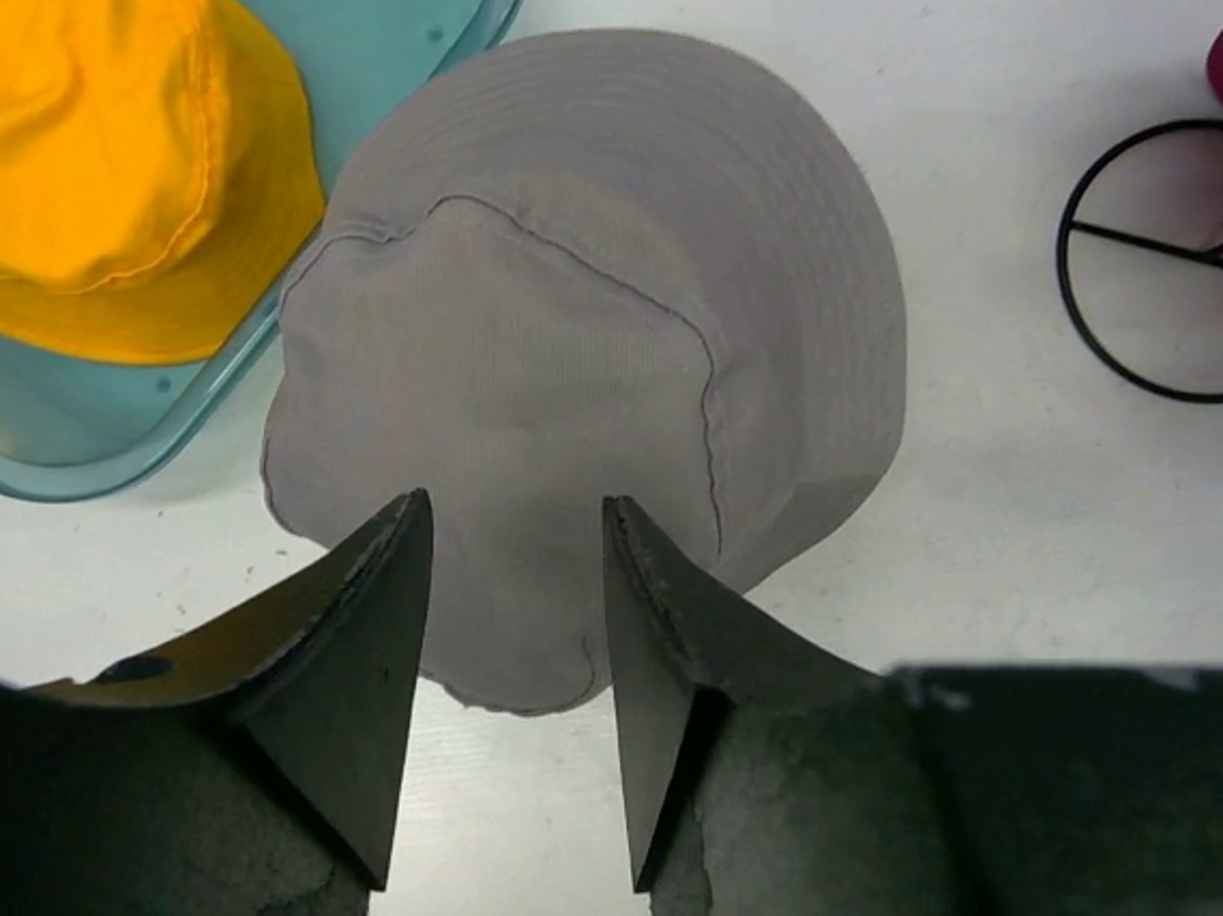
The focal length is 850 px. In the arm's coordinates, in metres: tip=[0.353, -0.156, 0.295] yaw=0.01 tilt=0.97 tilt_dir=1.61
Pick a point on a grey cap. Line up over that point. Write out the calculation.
Grey cap: at (599, 273)
Where the gripper would land: (539, 501)
Offset right in the image ≈ 0.014 m
Offset up in the image ≈ 0.052 m
Image right, in the arm's axes = (cos(yaw), sin(yaw)) = (cos(0.01), sin(0.01)) = (1.000, 0.010)
Image up, in the arm's axes = (-sin(yaw), cos(yaw)) = (-0.010, 1.000)
Move = offset right * image right + offset up * image up = 0.014 * (1.000, 0.010) + 0.052 * (-0.010, 1.000) = (0.013, 0.052) m
New position = tip + move = (0.353, -0.156) + (0.013, 0.052) = (0.366, -0.104) m
Distance to move = sqrt(0.013^2 + 0.052^2) = 0.054 m
Lined up before moving (within 0.02 m)? 0.054 >= 0.02, so no
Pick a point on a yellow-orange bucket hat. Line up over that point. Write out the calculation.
Yellow-orange bucket hat: at (93, 185)
Where the gripper would land: (539, 501)
Offset right in the image ≈ -0.178 m
Offset up in the image ≈ 0.115 m
Image right, in the arm's axes = (cos(yaw), sin(yaw)) = (cos(0.01), sin(0.01)) = (1.000, 0.010)
Image up, in the arm's axes = (-sin(yaw), cos(yaw)) = (-0.010, 1.000)
Move = offset right * image right + offset up * image up = -0.178 * (1.000, 0.010) + 0.115 * (-0.010, 1.000) = (-0.179, 0.113) m
New position = tip + move = (0.353, -0.156) + (-0.179, 0.113) = (0.174, -0.043) m
Distance to move = sqrt((-0.179)^2 + 0.113^2) = 0.212 m
Lined up before moving (within 0.02 m)? 0.212 >= 0.02, so no
